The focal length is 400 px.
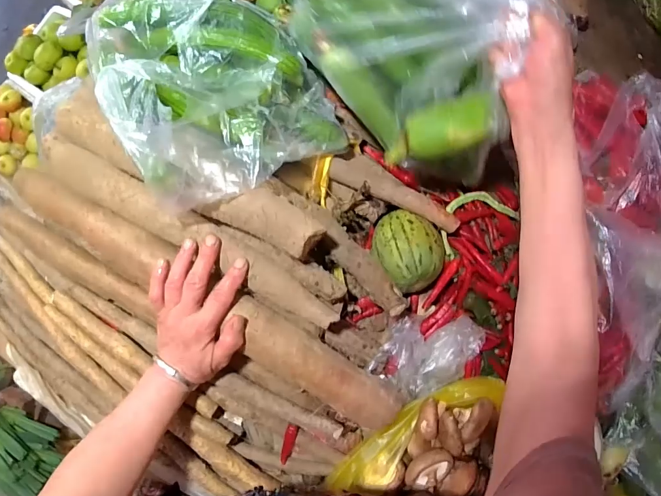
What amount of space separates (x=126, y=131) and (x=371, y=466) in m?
0.433

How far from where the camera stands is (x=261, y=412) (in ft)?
1.438

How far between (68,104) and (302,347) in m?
0.403

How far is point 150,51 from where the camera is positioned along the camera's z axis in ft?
1.184

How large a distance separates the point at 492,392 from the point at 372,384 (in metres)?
0.157

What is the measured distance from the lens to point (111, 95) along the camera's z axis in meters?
0.296

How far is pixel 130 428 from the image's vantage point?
1.066 ft

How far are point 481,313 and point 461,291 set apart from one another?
1.58 inches

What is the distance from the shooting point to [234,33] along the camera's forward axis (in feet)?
1.278

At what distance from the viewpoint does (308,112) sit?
447mm

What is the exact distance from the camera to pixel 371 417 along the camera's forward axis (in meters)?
0.410

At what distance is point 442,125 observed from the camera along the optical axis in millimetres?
362

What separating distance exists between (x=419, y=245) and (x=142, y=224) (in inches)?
11.92

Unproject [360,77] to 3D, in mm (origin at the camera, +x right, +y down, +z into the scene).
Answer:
(38, -175, 393)

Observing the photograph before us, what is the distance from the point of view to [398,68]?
0.375m

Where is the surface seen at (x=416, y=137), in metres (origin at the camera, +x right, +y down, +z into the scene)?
(0.087, -0.104, 0.373)

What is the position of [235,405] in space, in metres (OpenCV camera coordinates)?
(-0.106, 0.189, 0.442)
